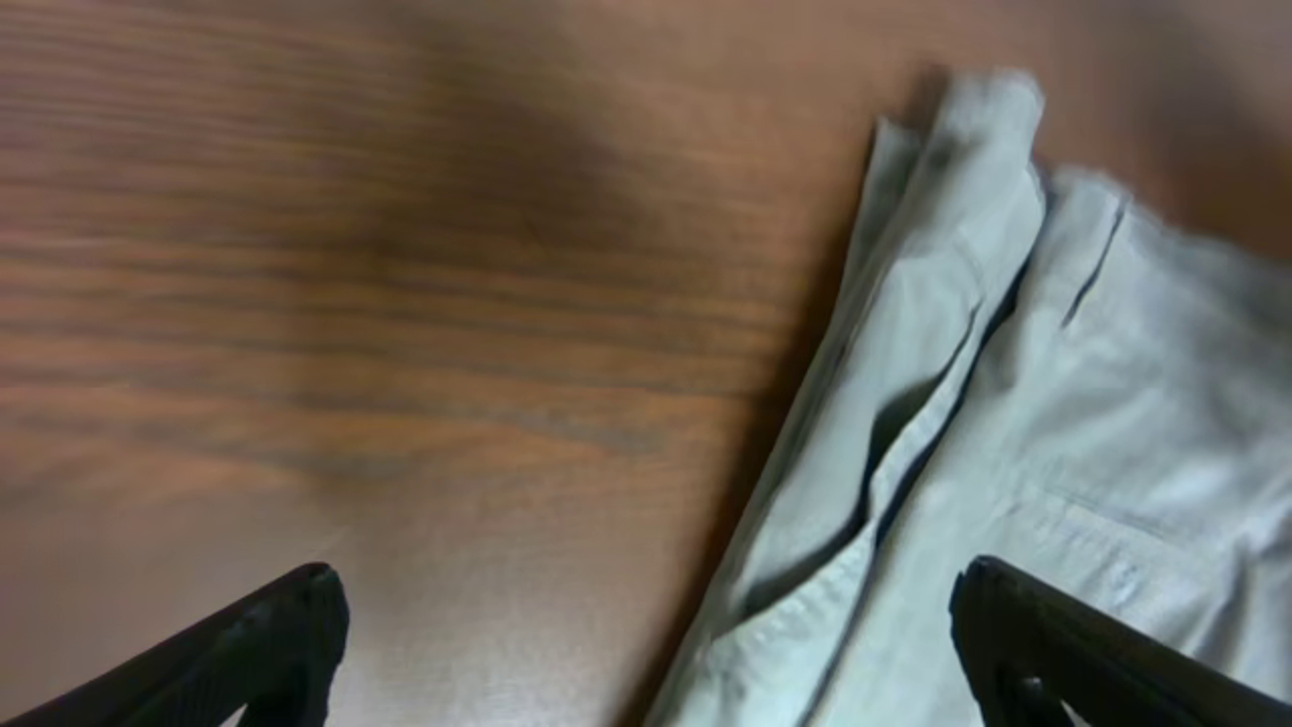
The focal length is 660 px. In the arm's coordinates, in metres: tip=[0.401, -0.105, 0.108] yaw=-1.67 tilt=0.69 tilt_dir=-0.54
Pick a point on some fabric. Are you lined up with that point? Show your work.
Fabric: pixel (1038, 423)
Spot straight below the gripper: (522, 528)
Gap right in the image ≈ 0.214 m
Gap up in the image ≈ 0.039 m
Image right, in the arm's axes = (cos(yaw), sin(yaw)) = (cos(-1.67), sin(-1.67)) = (-0.099, -0.995)
Image up, in the arm's axes = (-sin(yaw), cos(yaw)) = (0.995, -0.099)
Move = gap right · image right + gap up · image up = 0.214 · (-0.099, -0.995) + 0.039 · (0.995, -0.099) = (0.018, -0.217) m
Target = tip + move = (0.401, -0.105) + (0.018, -0.217) = (0.419, -0.322) m
Length of the move = √(0.018² + (-0.217)²) = 0.218 m
Lined up (within 0.02 m)? 0.218 ≥ 0.02, so no
